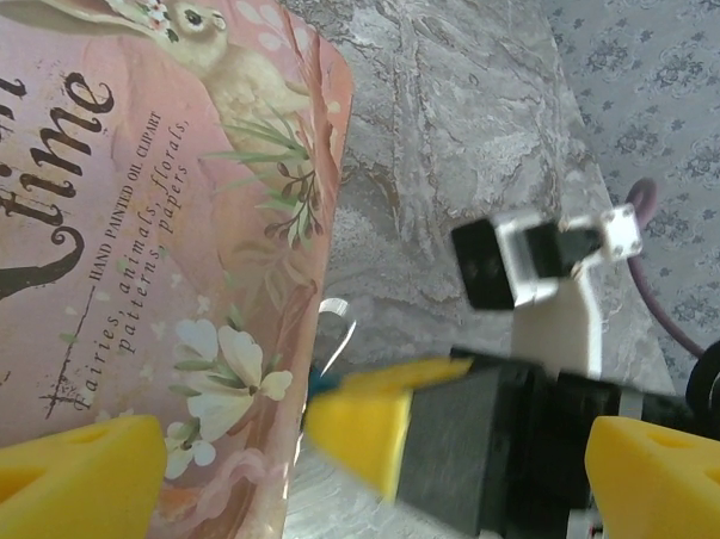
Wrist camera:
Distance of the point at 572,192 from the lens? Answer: 19.4 in
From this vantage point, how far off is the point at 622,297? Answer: 20.5 in
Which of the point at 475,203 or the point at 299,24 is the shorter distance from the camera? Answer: the point at 299,24
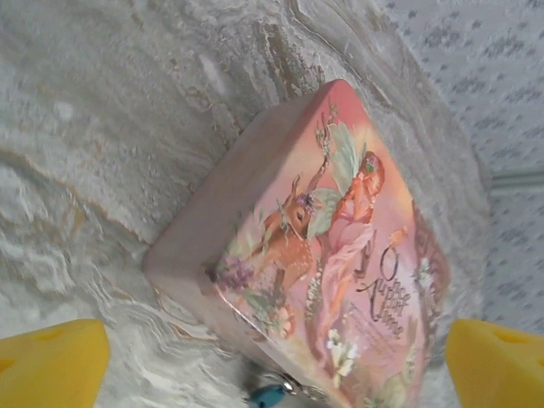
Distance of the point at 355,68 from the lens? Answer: 16.5 in
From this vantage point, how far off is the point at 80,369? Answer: 3.2 in
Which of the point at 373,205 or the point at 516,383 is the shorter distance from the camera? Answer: the point at 516,383
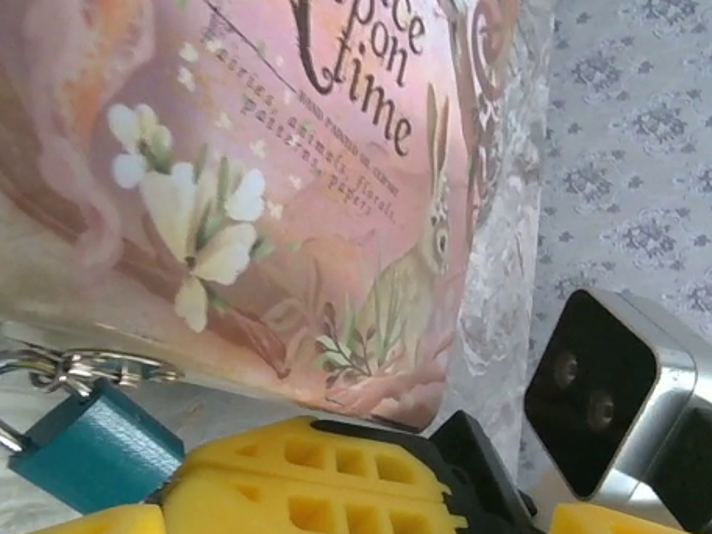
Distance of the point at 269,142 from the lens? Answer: 4.6 in
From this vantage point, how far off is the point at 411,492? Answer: 5.7 in
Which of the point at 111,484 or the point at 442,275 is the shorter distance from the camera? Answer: the point at 111,484
